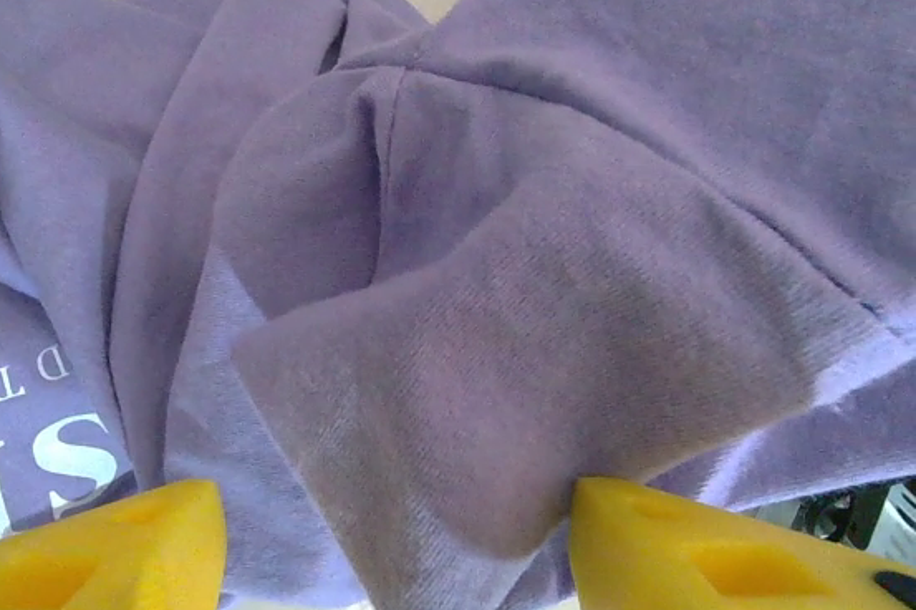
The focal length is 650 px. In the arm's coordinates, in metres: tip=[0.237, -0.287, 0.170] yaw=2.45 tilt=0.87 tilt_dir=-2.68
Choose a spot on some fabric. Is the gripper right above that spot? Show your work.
Fabric: pixel (307, 246)
Going straight down, the gripper lands at: (397, 511)
Gap right in the picture ≈ -0.004 m
Gap up in the picture ≈ 0.052 m
Picture right, in the arm's axes = (cos(yaw), sin(yaw)) = (cos(2.45), sin(2.45)) = (-0.770, 0.638)
Picture up, in the arm's axes = (-sin(yaw), cos(yaw)) = (-0.638, -0.770)
Move = gap right × picture right + gap up × picture up = -0.004 × (-0.770, 0.638) + 0.052 × (-0.638, -0.770) = (-0.030, -0.043) m
Target = tip + move = (0.237, -0.287) + (-0.030, -0.043) = (0.207, -0.330) m
Distance to move = √((-0.030)² + (-0.043)²) = 0.052 m
Lined up (within 0.02 m)? 0.052 ≥ 0.02, so no
